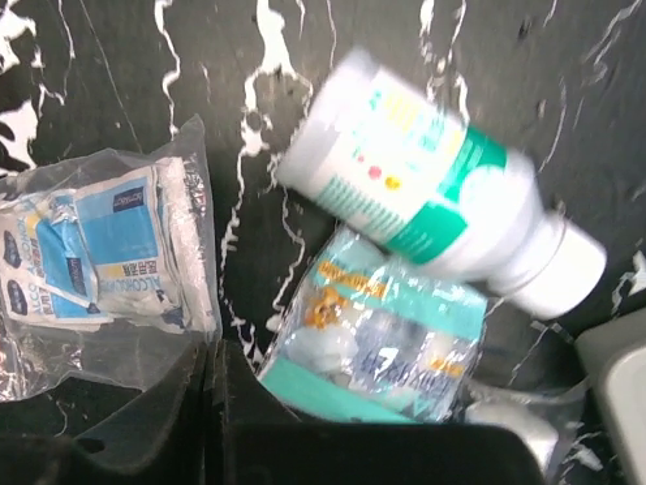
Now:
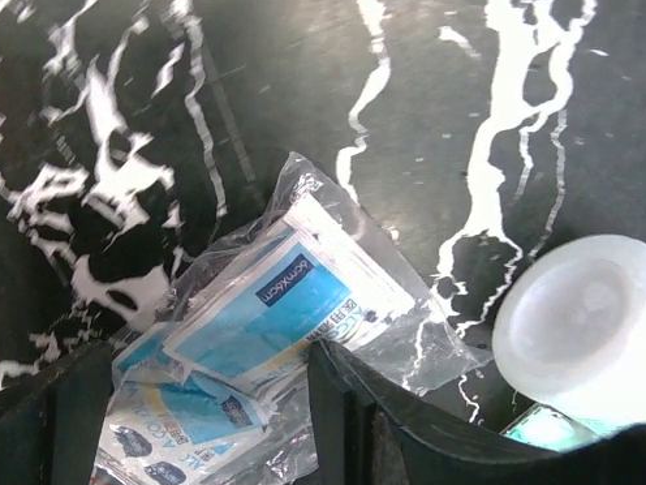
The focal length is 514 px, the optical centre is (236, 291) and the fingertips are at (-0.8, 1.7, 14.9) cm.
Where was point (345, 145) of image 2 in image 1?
out of view
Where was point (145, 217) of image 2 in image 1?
[17, 59]
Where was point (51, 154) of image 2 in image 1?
out of view
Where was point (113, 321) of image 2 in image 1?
out of view
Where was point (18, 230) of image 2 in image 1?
out of view
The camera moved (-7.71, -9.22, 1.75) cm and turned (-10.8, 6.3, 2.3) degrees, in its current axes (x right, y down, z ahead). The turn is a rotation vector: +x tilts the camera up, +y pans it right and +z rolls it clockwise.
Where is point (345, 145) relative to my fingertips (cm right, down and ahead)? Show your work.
In image 1: out of view, so can't triangulate
Depth by eye ≈ 13.1 cm
Right of the camera = (x - centre x) × depth / focal length = (345 - 236) × 13.1 / 514 = 2.8 cm
Down from the camera = (y - centre y) × depth / focal length = (145 - 291) × 13.1 / 514 = -3.7 cm
Offset = (right, down, depth) - fingertips = (2.8, -3.7, 13.1) - (-0.8, 1.7, 14.9) = (3.6, -5.4, -1.8) cm
Between the fingers? no
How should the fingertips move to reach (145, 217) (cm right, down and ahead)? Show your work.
In image 1: (17, 59)
Lens distortion: small
Corrected for the turn = (17, 59) rotated by (10.8, -6.3, -2.3) degrees = (-98, -77)
Shift in y = -77 - 217 = -294 px
Pixels from centre = -77 - 291 = -368 px
Depth = (focal length × move down - pixels from centre × move ahead) / shift = (514 × (-9.22) - (-368) × 1.75) / (-294) = (-4739.08 - (-644)) / (-294) = -4095.08 / (-294) = 13.9 cm
Right of the camera = (x - centre x) × depth / focal length = (145 - 236) × 13.9 / 514 = -2.5 cm
Down from the camera = (y - centre y) × depth / focal length = (217 - 291) × 13.9 / 514 = -2.0 cm
Offset = (right, down, depth) - fingertips = (-2.5, -2.0, 13.9) - (-0.8, 1.7, 14.9) = (-1.7, -3.7, -1.0) cm
Between the fingers? no
